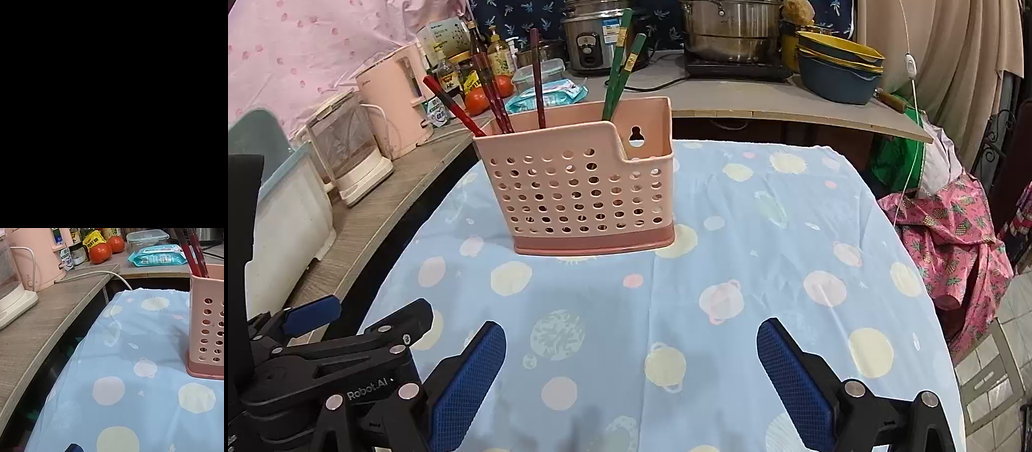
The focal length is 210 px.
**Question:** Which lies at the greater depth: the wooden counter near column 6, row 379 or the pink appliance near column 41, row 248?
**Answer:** The pink appliance.

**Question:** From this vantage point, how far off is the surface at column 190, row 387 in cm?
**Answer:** 26.2 cm.

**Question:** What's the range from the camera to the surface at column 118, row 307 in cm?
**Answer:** 47.2 cm.

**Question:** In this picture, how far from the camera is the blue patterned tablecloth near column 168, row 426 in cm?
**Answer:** 22.8 cm.

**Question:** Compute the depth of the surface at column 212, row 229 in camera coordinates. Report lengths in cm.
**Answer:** 68.8 cm.

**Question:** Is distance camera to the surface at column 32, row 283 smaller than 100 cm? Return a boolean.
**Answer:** True

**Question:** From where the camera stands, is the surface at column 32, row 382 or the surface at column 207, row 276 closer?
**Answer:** The surface at column 207, row 276.

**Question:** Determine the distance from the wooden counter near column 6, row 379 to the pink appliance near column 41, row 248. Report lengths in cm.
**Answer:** 39.7 cm.

